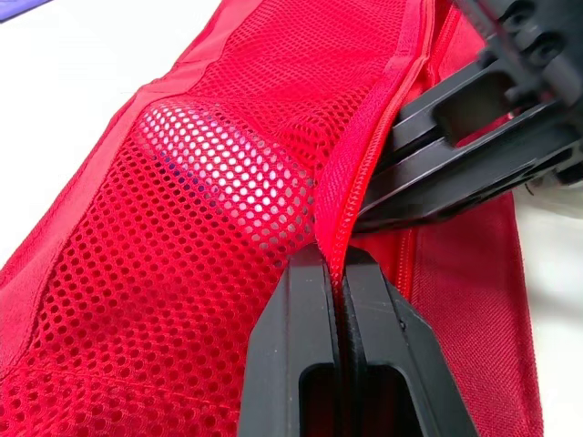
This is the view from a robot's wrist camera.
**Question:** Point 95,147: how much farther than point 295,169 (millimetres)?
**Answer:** 47

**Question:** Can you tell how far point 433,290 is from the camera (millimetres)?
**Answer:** 117

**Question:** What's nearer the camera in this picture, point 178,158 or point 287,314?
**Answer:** point 287,314

